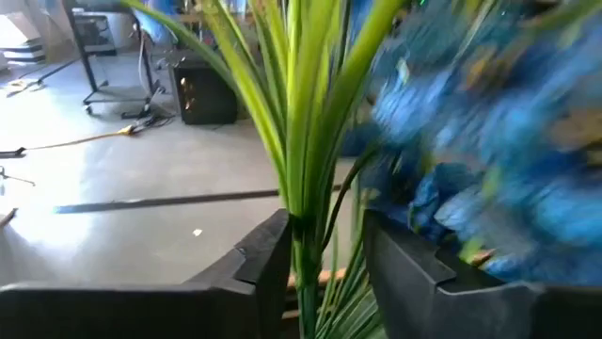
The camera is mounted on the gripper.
### please estimate depth for point x=238, y=233
Approx. 5 ft.

### How far is point x=143, y=66 from me, looking through this camera?
Approx. 11 ft.

### Estimate the camera's range to point x=150, y=210.
Approx. 6 ft.

### Which is at a greater distance from the camera, point x=150, y=80 or point x=112, y=265?
Point x=150, y=80.

### Quick sanity check: point x=156, y=305 more than 0.2 ft out from the camera?
No.

### Distance, point x=150, y=210 to point x=150, y=80?
Approx. 7 ft.

